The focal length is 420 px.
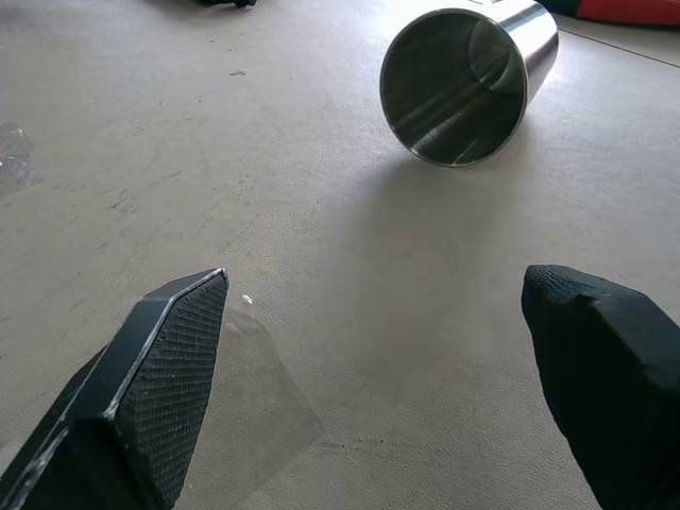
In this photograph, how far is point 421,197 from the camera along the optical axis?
0.554ft

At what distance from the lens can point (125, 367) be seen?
6.0 centimetres

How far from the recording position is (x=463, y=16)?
0.613ft

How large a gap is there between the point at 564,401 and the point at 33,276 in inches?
5.97

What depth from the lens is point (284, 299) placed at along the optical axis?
132 mm

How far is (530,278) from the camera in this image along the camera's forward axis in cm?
9.4

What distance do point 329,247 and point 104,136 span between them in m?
0.123

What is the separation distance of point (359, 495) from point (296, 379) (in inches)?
1.28

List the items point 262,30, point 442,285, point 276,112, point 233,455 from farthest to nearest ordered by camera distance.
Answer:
1. point 262,30
2. point 276,112
3. point 442,285
4. point 233,455

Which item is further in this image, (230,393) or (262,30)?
(262,30)

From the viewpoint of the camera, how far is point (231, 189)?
0.167 metres

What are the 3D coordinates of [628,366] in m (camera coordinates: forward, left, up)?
(0.060, -0.043, -0.016)

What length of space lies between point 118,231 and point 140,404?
0.105 metres

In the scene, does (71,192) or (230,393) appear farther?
(71,192)

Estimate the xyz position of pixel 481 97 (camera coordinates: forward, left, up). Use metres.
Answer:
(0.216, -0.077, 0.081)

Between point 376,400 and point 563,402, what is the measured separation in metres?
0.047

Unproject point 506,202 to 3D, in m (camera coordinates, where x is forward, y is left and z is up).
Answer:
(0.168, -0.069, 0.021)

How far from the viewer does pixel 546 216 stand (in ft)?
0.532

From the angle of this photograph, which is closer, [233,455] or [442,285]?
[233,455]

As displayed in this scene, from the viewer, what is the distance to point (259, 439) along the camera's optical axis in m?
0.103

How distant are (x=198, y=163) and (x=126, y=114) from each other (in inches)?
2.32

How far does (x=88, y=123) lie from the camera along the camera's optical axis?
198mm

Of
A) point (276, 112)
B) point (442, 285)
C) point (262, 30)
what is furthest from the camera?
point (262, 30)
